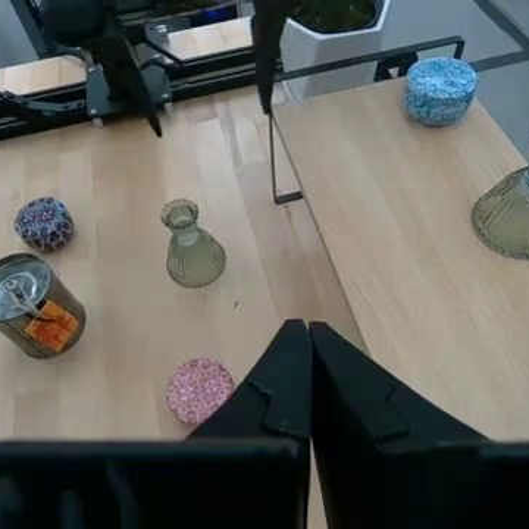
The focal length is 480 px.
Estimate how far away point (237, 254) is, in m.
0.561
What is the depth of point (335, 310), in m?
0.511
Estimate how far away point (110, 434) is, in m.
0.456
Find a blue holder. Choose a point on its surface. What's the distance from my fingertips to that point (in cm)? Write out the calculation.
Where the fingertips would meet: at (311, 344), depth ≈ 10.9 cm
Blue holder: at (441, 88), depth ≈ 41.7 cm
Ahead = object depth - fingertip depth = 41.7 - 10.9 = 30.8 cm
Right of the fingertips ≈ 14.5 cm
Down from the fingertips ≈ -17.2 cm
Straight-line distance = √(ahead² + right² + down²) = √(30.8² + 14.5² + (-17.2)²) = 38.1 cm
